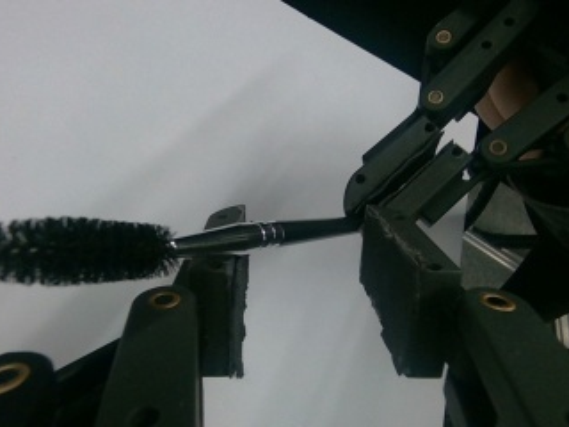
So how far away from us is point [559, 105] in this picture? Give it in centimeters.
11.7 centimeters.
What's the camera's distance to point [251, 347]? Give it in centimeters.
21.4 centimeters.
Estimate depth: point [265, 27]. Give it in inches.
17.0 inches.
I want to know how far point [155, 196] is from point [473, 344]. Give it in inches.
8.6 inches.
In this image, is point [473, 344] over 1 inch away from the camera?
Yes.
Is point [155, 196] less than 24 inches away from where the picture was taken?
Yes.
